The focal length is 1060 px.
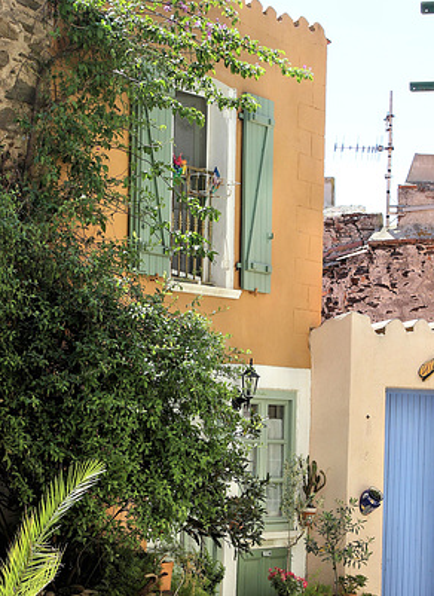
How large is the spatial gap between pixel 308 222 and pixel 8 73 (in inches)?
164

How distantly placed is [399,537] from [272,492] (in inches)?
58.0

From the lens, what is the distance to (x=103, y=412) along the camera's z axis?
23.1 ft

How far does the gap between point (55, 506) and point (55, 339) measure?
1951 millimetres

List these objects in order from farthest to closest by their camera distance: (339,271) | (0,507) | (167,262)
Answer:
(339,271) > (167,262) > (0,507)

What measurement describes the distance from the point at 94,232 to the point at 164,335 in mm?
1432

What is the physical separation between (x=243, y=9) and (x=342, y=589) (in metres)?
5.71

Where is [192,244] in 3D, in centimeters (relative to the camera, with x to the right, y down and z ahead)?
(-20, -44, 885)

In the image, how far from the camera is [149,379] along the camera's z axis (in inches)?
287

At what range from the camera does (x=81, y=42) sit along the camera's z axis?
8375 mm

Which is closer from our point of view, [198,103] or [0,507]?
[0,507]

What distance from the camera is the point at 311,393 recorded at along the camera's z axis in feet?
36.1

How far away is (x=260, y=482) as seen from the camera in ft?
28.1

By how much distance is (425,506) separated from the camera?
1109cm

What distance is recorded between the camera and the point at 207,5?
8528 millimetres

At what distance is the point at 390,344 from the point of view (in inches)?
428

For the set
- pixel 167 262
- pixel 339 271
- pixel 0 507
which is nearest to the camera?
pixel 0 507

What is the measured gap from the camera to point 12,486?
717 centimetres

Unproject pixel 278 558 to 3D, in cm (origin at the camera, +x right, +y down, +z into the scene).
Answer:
(61, 258, 1044)

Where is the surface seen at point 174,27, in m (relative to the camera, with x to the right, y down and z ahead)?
(-0.34, -2.16, 8.59)

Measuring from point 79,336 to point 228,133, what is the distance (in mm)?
3481

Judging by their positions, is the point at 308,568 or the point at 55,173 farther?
the point at 308,568

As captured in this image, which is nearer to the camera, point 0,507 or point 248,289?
point 0,507
